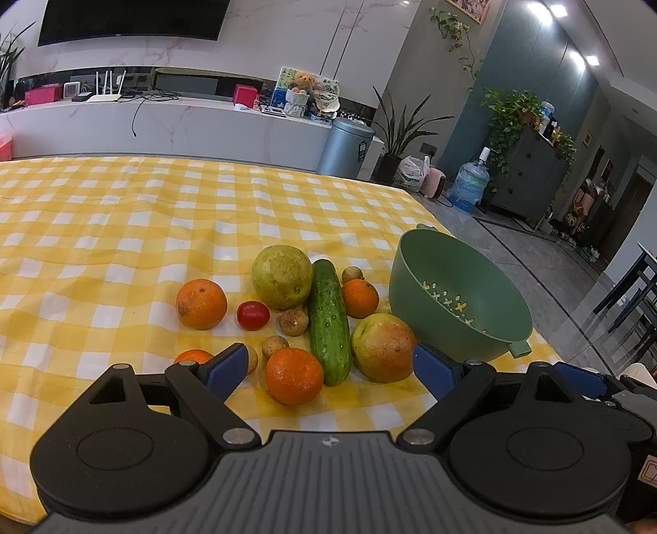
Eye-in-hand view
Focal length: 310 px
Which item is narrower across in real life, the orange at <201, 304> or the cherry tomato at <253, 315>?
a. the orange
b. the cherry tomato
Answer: b
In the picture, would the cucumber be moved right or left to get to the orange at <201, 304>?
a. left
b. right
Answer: a
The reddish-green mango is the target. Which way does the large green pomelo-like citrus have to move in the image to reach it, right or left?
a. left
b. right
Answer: b
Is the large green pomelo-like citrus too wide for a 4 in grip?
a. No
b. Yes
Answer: a
